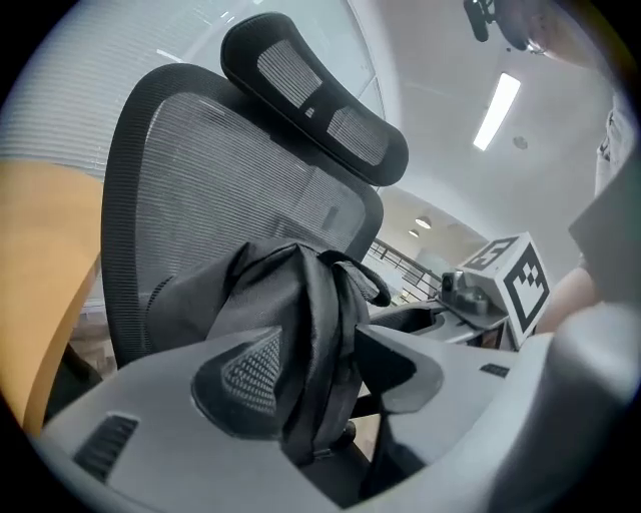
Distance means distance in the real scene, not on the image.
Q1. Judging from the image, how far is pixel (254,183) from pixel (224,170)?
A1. Between pixel (254,183) and pixel (224,170), the distance is 5.2 cm.

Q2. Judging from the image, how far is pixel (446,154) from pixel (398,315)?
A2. Between pixel (446,154) and pixel (398,315), the distance is 358.9 cm.

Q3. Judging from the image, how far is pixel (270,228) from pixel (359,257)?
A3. Between pixel (270,228) and pixel (359,257), the distance is 22.4 cm.

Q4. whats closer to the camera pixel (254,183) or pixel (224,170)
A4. Depth-wise, of pixel (254,183) and pixel (224,170), the nearer is pixel (224,170).

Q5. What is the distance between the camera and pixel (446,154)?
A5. Relative to the camera, pixel (446,154) sits at a depth of 206.4 cm.

